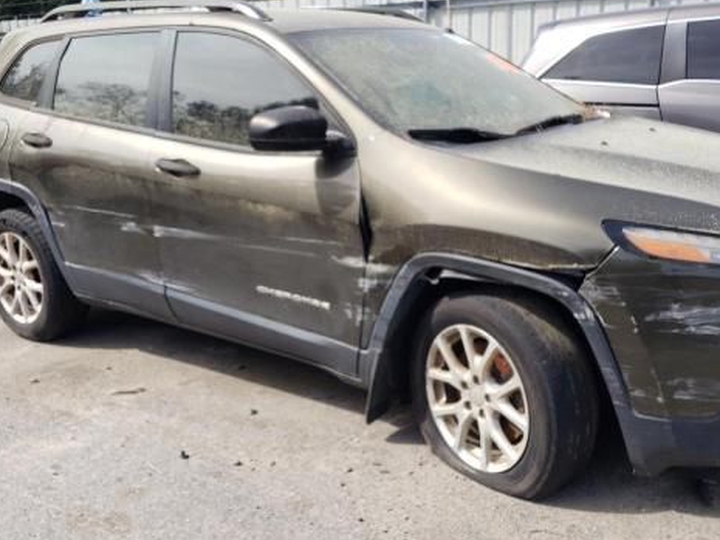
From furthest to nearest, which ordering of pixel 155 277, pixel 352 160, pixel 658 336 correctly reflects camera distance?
pixel 155 277 > pixel 352 160 > pixel 658 336

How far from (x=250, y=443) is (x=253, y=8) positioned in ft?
6.16

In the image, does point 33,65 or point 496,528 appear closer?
point 496,528

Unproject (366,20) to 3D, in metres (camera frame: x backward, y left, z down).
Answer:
(-4.17, -0.03, -1.16)

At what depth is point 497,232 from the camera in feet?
9.63

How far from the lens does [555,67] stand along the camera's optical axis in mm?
6750

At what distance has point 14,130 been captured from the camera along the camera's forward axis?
4.76m

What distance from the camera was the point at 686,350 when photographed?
2688 millimetres

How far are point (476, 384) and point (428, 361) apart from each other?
0.22 m

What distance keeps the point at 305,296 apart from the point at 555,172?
1131 millimetres

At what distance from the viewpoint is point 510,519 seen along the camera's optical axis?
3.00m

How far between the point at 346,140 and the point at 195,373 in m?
1.68

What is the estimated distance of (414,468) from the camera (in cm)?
340

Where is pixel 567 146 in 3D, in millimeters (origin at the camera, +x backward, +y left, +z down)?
(-3383, -792, -473)

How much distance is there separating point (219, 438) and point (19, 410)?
103 centimetres

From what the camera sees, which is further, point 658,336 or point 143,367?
point 143,367

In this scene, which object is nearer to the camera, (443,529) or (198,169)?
(443,529)

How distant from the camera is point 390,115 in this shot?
341 cm

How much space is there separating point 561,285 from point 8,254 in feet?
11.1

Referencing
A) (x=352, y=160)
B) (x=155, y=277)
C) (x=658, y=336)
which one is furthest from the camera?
(x=155, y=277)

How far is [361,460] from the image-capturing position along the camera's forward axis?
137 inches

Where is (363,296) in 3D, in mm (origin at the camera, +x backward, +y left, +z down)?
(-3362, -13, 98)

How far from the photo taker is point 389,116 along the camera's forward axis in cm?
340
